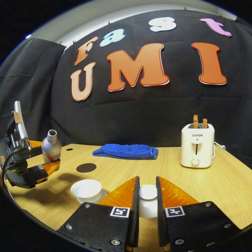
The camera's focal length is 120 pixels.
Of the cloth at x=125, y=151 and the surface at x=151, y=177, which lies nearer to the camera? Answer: surface at x=151, y=177
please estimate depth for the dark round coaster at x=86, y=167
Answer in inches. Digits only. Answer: 18.2
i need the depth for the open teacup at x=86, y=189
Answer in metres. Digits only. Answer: 0.228
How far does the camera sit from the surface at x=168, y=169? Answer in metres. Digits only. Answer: 0.372
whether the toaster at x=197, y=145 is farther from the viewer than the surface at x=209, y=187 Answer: Yes.
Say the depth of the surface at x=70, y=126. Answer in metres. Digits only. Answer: 0.919
